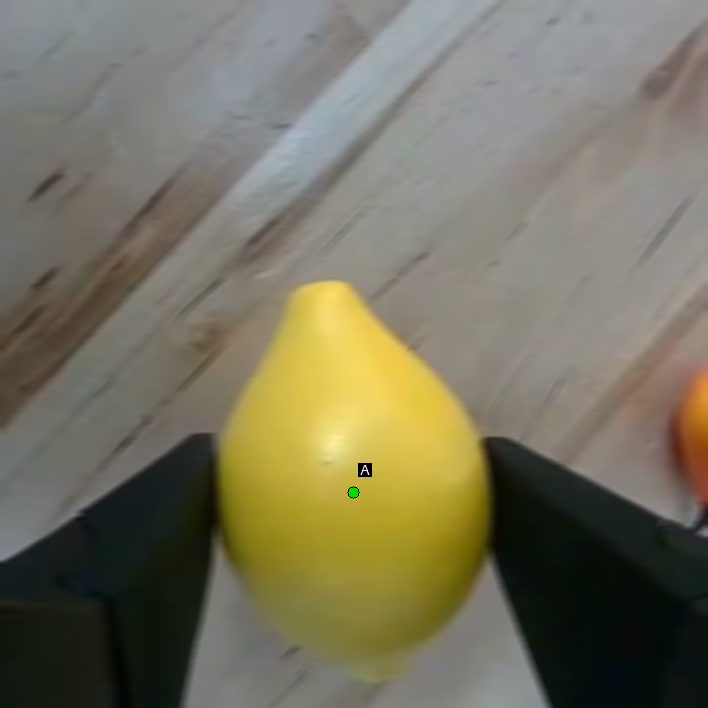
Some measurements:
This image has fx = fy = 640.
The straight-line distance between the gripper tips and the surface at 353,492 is 2.6 cm.
